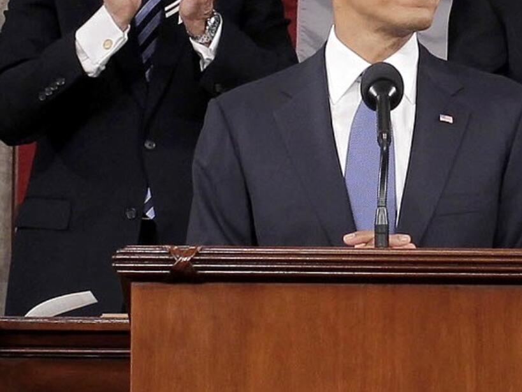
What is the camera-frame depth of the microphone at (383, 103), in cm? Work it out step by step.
Edge pixels: (381, 62), (381, 248)
Actual size across the line of sight ≈ 35.3 cm
Size in pixels = 248 - 62 = 186 px
Focal length ≈ 3820 px
Distance from the camera = focal length × actual size / size in pixels = 3820 × 35.3 / 186 = 725.0 cm
